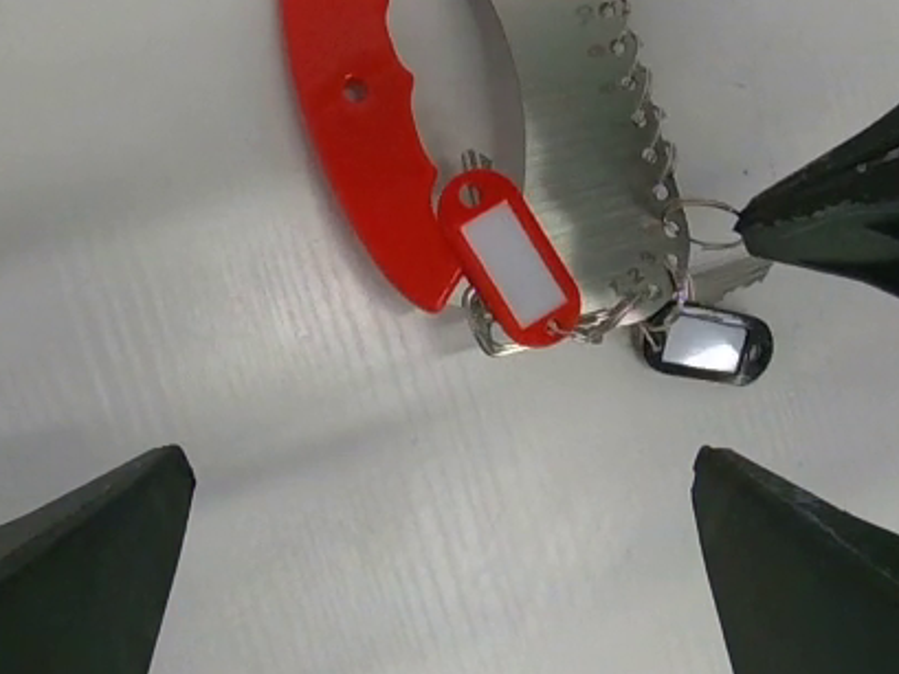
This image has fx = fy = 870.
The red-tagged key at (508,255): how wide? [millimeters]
The width across the red-tagged key at (508,255) works out to 22 millimetres.
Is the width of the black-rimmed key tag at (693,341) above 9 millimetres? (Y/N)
Y.
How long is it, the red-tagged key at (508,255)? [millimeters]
A ruler laid along the red-tagged key at (508,255) would read about 49 millimetres.
